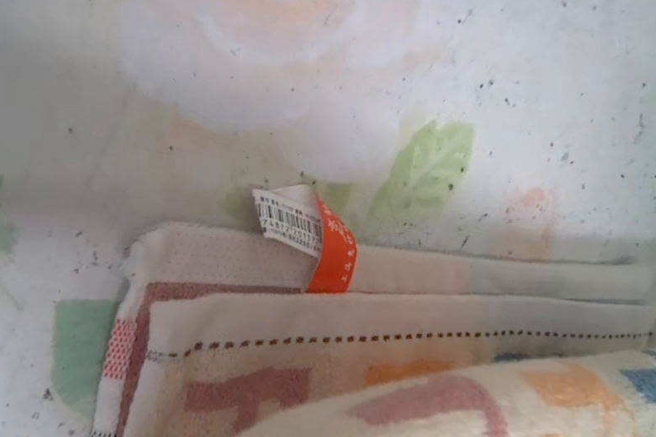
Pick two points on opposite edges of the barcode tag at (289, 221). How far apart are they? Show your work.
Actual size ≈ 1.9 cm
Edge pixels: (261, 224), (322, 219)
Apparent size = sqrt((322 - 261)^2 + (224 - 219)^2) = 61 px
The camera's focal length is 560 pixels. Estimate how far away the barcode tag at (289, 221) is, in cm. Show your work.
Distance = focal length * actual size / apparent size = 560 * 1.9 / 61 = 17.4 cm
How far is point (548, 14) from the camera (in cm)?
21.7
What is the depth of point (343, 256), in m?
0.175
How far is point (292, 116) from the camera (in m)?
0.169
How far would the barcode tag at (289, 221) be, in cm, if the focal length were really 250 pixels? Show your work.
Distance = focal length * actual size / apparent size = 250 * 1.9 / 61 = 7.8 cm
